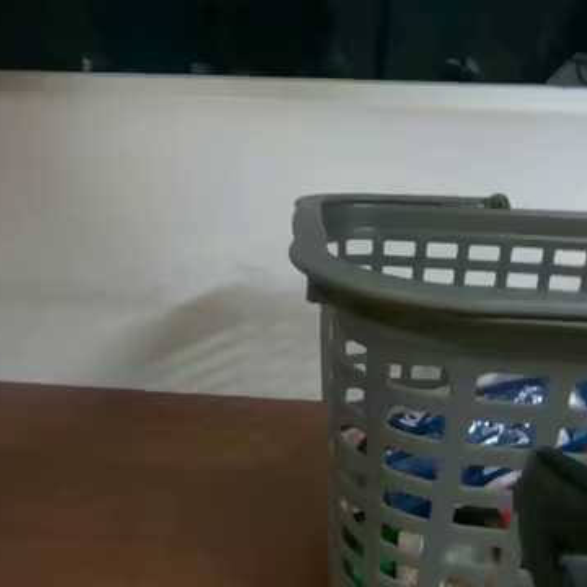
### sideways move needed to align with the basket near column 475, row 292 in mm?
right: 80 millimeters

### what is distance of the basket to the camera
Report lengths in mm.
186 millimeters

